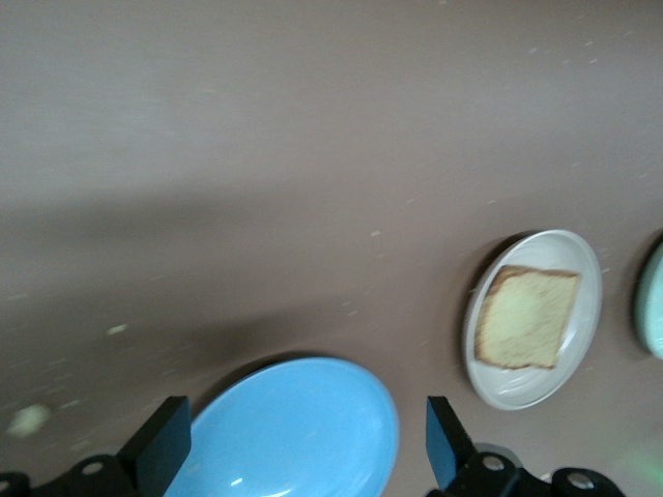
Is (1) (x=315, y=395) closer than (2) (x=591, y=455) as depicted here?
Yes

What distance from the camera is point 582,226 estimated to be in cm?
46.6

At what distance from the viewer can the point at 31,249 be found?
244 millimetres

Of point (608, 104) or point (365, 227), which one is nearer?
point (365, 227)

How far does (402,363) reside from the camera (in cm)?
38.9

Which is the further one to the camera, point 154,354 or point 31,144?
point 154,354

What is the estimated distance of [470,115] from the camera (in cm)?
36.6

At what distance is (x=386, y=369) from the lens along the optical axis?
382 millimetres

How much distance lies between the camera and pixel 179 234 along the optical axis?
27.9 cm

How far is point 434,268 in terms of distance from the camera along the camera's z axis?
38.3cm

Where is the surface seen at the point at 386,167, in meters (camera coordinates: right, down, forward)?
(0.044, -0.073, 0.340)

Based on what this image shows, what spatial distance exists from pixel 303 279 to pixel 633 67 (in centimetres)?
44.5

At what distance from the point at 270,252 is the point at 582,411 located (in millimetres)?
498

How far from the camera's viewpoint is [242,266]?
0.994 ft

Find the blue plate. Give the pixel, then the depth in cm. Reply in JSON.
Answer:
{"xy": [294, 431], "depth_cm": 34.3}

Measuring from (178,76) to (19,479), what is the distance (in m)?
0.237

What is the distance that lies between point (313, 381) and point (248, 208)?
15.4 cm

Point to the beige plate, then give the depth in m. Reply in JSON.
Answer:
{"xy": [580, 280], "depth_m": 0.462}

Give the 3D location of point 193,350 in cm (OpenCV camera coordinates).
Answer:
(-10.6, 7.3, 29.9)
